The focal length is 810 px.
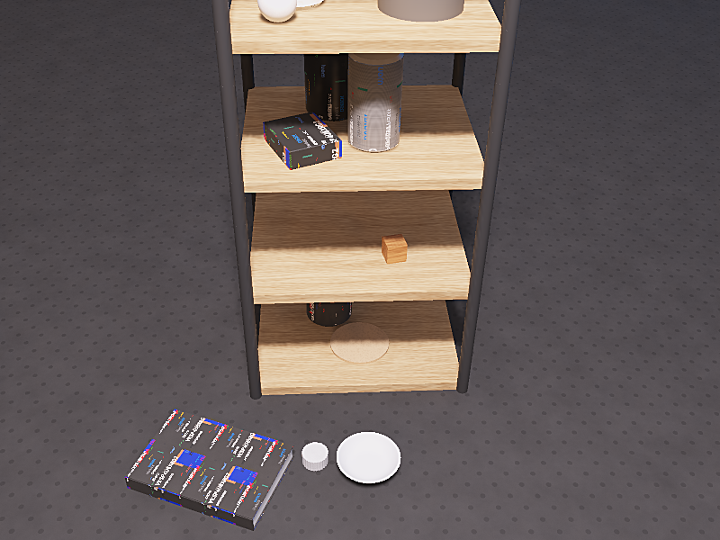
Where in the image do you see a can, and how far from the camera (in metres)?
[374, 101], 0.960 metres

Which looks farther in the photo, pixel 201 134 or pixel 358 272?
pixel 201 134

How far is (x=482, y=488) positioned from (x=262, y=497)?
0.283 m

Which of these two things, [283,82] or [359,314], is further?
[283,82]

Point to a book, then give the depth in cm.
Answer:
(211, 469), 103.3 cm

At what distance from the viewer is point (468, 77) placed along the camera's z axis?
203.6 cm

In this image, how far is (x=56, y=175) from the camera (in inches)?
64.48

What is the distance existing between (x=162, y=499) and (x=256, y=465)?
4.90 inches

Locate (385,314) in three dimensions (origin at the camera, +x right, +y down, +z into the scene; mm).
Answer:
(41, 71, 1291)

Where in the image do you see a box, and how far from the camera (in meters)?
[302, 140], 0.977 meters

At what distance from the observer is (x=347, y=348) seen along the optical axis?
1.221 metres

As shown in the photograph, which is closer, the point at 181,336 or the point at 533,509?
the point at 533,509

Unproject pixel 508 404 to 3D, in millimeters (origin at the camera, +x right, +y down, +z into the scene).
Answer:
(214, 193, 1160)

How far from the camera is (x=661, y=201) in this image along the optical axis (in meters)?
1.595

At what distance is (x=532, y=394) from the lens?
117.7cm

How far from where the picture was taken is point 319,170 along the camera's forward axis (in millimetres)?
972

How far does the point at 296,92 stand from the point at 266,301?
0.304 metres

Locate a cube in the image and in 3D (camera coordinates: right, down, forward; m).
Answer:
(394,248), at (0.047, -0.029, 1.098)

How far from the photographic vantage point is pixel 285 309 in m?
1.297

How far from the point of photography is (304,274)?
1091 mm

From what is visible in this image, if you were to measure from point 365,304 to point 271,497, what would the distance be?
0.386 m
